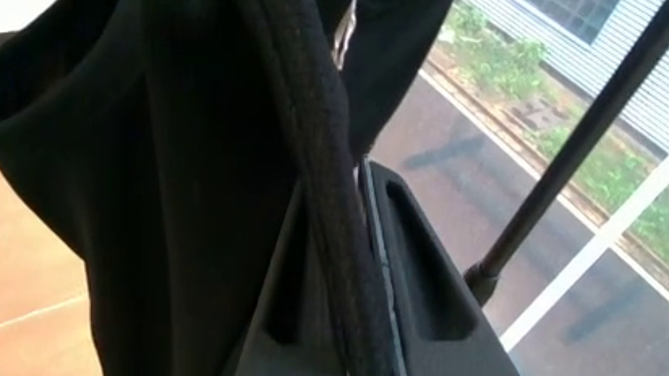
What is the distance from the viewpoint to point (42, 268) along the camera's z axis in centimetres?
127.6

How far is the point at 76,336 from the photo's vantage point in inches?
46.23

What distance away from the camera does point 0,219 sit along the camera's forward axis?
53.02 inches

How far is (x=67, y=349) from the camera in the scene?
45.26 inches

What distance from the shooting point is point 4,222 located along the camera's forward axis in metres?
1.340

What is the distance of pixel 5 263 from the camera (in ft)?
4.138

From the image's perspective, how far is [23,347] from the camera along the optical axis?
3.714ft

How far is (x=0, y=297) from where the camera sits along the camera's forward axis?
1.200 meters
